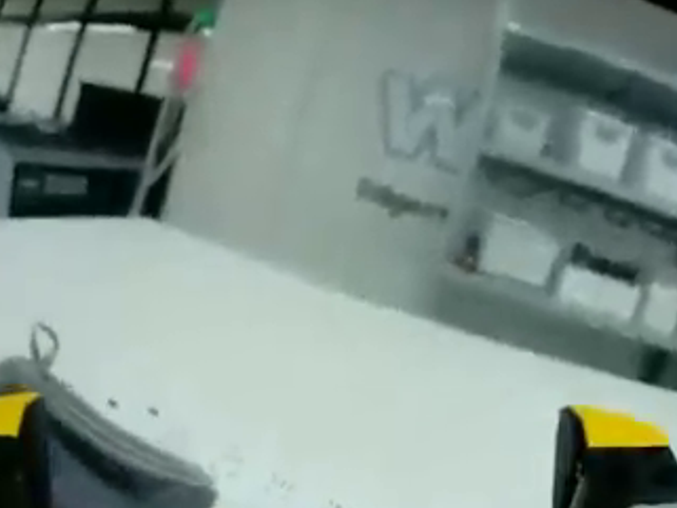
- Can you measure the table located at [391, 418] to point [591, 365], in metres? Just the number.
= 2.41
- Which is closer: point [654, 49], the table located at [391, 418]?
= table located at [391, 418]
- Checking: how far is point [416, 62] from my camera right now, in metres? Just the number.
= 2.43
